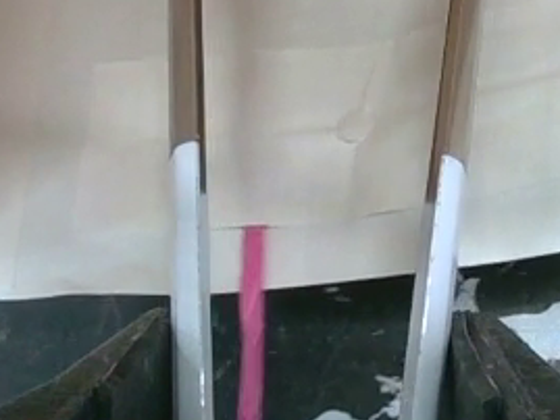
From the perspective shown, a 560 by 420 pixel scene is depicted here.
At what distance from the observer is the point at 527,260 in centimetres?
20.4

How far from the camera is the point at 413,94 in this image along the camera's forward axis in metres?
0.163

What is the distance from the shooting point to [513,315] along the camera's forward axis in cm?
20.3

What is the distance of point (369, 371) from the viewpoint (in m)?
0.209

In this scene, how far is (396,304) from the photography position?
21.0 centimetres

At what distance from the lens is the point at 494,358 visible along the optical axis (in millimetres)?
119

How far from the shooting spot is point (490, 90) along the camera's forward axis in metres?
0.153

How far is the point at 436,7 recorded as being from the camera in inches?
6.37
